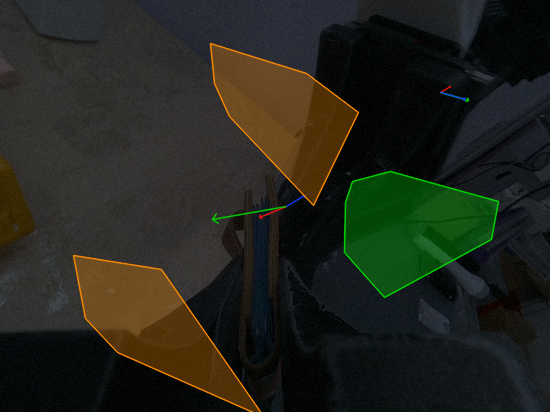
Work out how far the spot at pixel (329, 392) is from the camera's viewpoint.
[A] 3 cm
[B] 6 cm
A
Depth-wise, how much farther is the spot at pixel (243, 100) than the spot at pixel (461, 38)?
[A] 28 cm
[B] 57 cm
B
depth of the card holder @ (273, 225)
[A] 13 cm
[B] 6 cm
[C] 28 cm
A
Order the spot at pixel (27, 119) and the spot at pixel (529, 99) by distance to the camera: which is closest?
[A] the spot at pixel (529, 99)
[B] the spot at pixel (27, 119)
B
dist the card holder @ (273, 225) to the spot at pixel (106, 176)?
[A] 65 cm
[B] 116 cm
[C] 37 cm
C
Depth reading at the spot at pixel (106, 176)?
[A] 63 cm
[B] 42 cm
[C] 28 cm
B
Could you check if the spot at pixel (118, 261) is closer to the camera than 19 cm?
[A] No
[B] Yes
A
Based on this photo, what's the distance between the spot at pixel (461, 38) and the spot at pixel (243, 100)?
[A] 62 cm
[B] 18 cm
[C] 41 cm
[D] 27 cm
A
